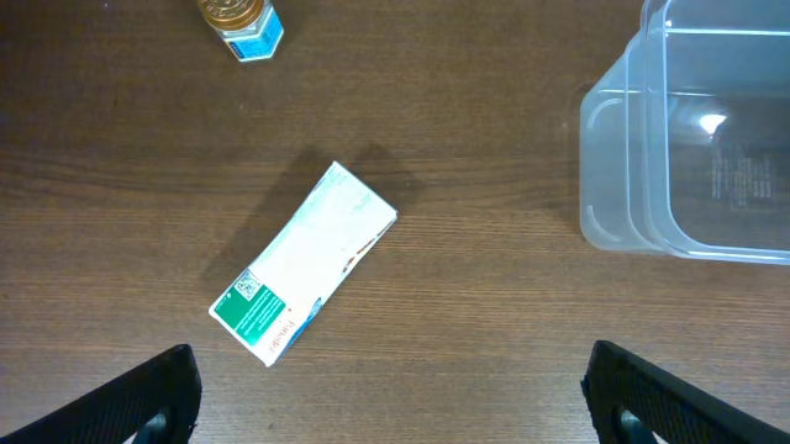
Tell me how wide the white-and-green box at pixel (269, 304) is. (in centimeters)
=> 4.7 centimeters
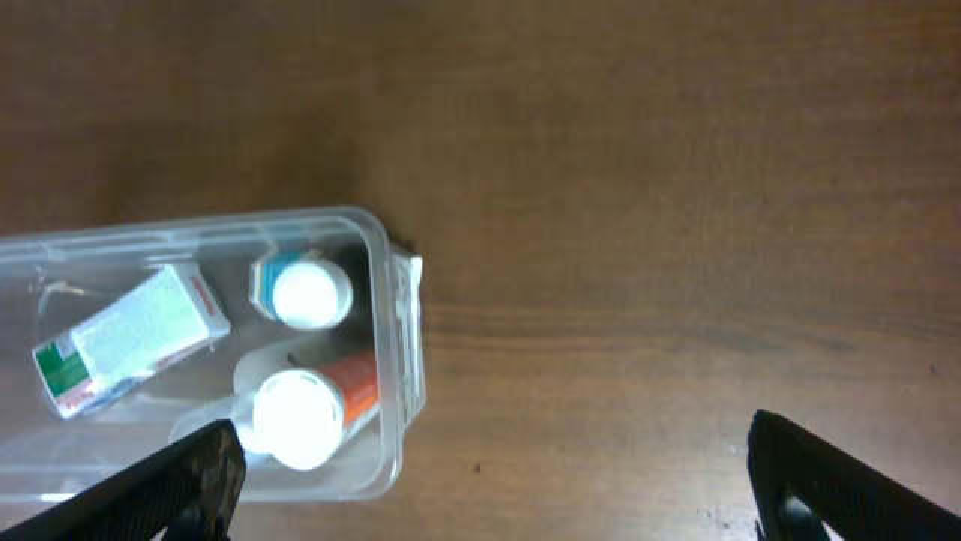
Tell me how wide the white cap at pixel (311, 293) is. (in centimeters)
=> 3.3 centimeters
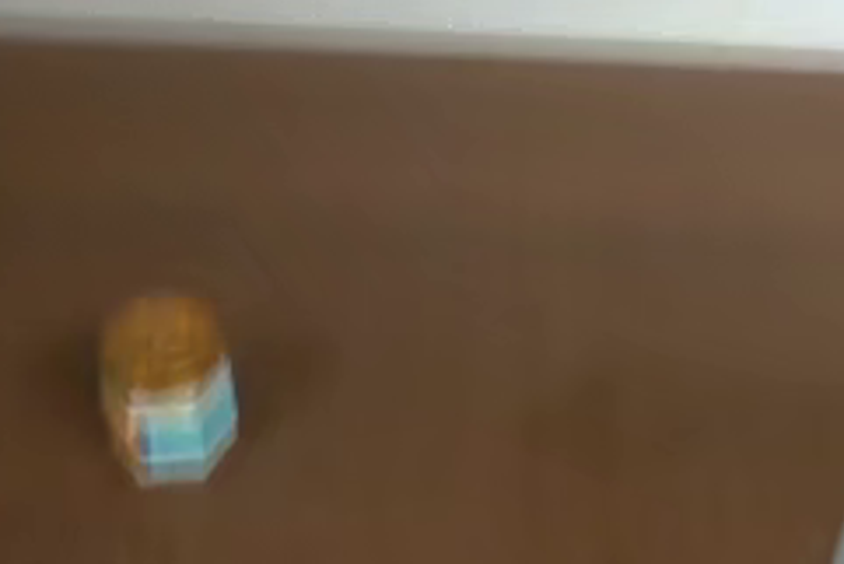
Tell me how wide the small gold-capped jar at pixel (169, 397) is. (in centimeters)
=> 4.2 centimeters
